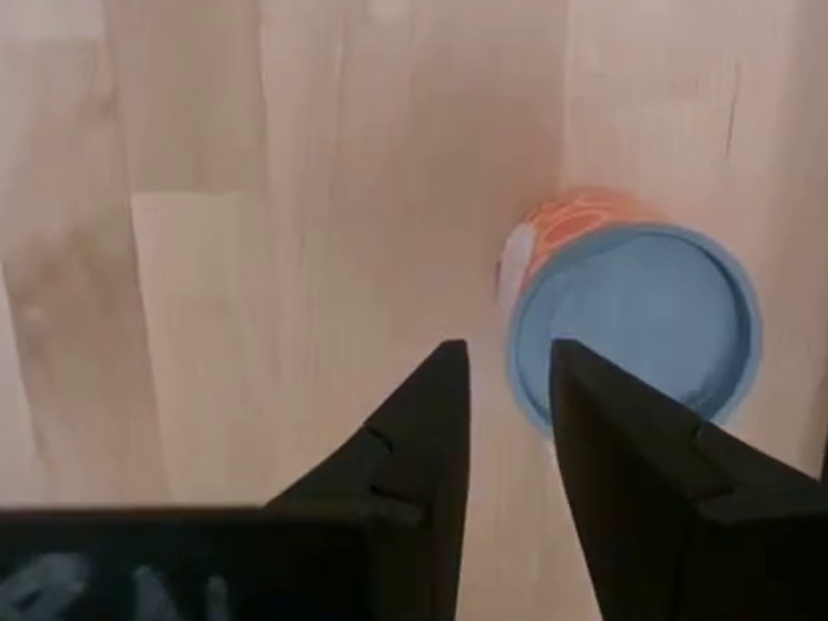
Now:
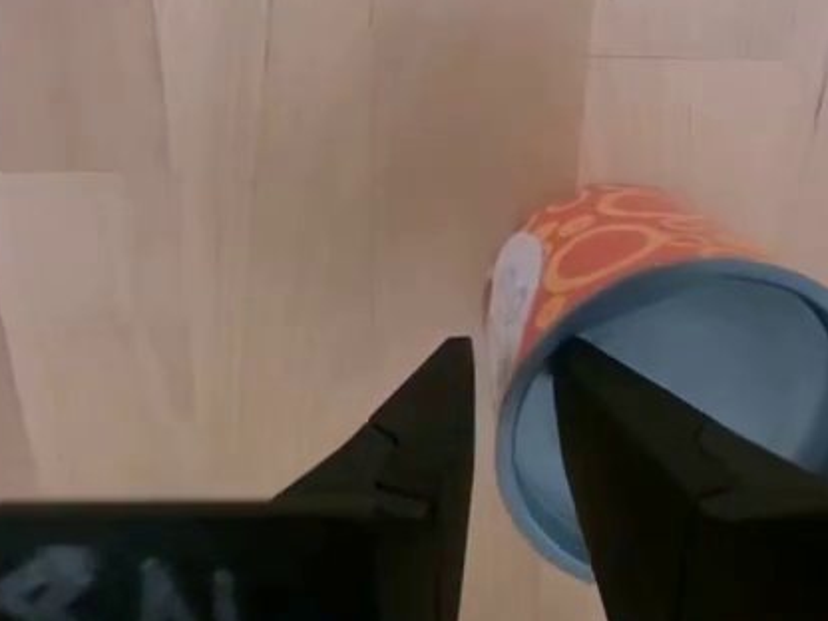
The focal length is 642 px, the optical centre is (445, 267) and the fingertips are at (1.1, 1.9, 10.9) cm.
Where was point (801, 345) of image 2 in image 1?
[703, 288]
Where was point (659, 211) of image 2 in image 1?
[613, 201]
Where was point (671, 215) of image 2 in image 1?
[620, 204]
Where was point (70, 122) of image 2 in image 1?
[201, 158]
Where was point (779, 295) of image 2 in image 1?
[686, 248]
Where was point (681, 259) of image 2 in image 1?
[621, 225]
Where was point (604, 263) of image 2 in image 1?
[570, 232]
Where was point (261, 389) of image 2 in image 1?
[330, 353]
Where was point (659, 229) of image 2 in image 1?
[610, 210]
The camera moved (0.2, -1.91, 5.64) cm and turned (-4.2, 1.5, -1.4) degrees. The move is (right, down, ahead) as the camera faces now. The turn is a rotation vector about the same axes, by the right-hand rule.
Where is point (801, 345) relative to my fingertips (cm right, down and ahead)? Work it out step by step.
Same point in image 1: (703, 288)
Lens distortion: small
Corrected for the turn = (703, 288) rotated by (4.2, -1.5, 1.4) degrees = (684, 247)
Shift in x = 684 - 801 = -117 px
Pixels from centre = 684 - 445 = 239 px
Depth = (focal length × move right - pixels from centre × move ahead) / shift = (642 × 0.2 - 239 × 5.64) / (-117) = (128.4 - 1347.96) / (-117) = -1219.56 / (-117) = 10.4 cm
Right of the camera = (x - centre x) × depth / focal length = (801 - 445) × 10.4 / 642 = 5.8 cm
Down from the camera = (y - centre y) × depth / focal length = (345 - 267) × 10.4 / 642 = 1.3 cm
From the fingertips = (right, down, depth) - fingertips = (5.8, 1.3, 10.4) - (1.1, 1.9, 10.9) = (4.7, -0.6, -0.5) cm
Would closing now pinch that exact spot? maybe
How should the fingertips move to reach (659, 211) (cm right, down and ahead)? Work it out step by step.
Same point in image 1: (613, 201)
Lens distortion: small
Corrected for the turn = (613, 201) rotated by (4.2, -1.5, 1.4) degrees = (599, 158)
Shift in x = 599 - 659 = -60 px
Pixels from centre = 599 - 445 = 154 px
Depth = (focal length × move right - pixels from centre × move ahead) / shift = (642 × 0.2 - 154 × 5.64) / (-60) = (128.4 - 868.56) / (-60) = -740.16 / (-60) = 12.3 cm
Right of the camera = (x - centre x) × depth / focal length = (659 - 445) × 12.3 / 642 = 4.1 cm
Down from the camera = (y - centre y) × depth / focal length = (211 - 267) × 12.3 / 642 = -1.1 cm
From the fingertips = (right, down, depth) - fingertips = (4.1, -1.1, 12.3) - (1.1, 1.9, 10.9) = (3.0, -3.0, 1.4) cm
Would closing now pinch that exact spot? no
